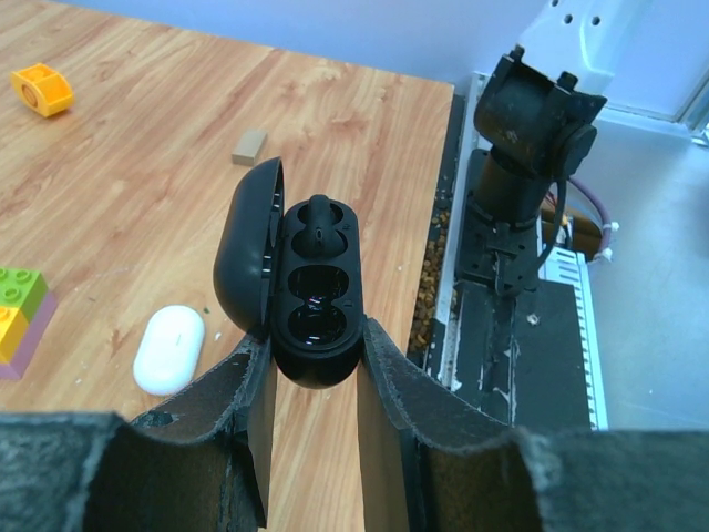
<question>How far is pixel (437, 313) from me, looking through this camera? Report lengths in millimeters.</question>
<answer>roughly 392 mm</answer>
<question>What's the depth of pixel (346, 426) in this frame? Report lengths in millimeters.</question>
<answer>roughly 314 mm</answer>
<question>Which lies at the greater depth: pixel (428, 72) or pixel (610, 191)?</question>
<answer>pixel (428, 72)</answer>
